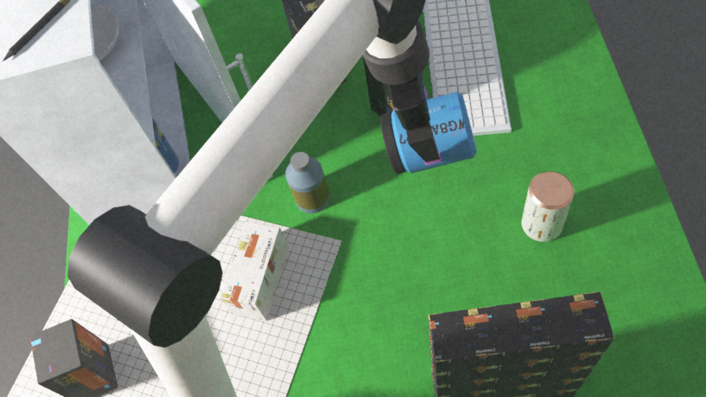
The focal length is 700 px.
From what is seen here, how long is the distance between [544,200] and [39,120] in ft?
2.36

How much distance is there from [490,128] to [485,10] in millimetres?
274

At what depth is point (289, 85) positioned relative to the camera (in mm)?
574

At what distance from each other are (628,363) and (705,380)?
0.350ft

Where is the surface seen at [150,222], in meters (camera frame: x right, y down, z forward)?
(-0.147, 0.017, 0.508)

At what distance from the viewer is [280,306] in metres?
1.14

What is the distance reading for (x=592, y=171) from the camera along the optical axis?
3.923 ft

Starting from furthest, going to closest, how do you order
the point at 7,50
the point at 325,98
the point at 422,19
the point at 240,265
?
the point at 422,19 > the point at 240,265 > the point at 7,50 > the point at 325,98

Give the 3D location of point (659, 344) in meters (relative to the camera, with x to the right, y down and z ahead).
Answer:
(0.457, 0.217, 1.046)

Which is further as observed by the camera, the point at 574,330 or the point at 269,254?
the point at 269,254

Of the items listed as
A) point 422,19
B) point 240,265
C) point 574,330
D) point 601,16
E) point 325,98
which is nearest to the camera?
point 325,98

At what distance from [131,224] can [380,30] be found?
0.948 ft

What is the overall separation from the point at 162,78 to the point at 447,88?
55.9 cm

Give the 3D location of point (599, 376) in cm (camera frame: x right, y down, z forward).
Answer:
(36.2, 26.2, 103.4)

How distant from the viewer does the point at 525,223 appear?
1.13m

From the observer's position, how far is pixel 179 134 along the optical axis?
132.0cm

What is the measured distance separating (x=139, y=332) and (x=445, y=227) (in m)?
0.76

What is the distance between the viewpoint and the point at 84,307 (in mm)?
1180

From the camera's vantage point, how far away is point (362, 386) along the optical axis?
106.7 centimetres

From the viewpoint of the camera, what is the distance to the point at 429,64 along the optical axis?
132.8cm

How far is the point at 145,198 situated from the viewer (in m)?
1.16
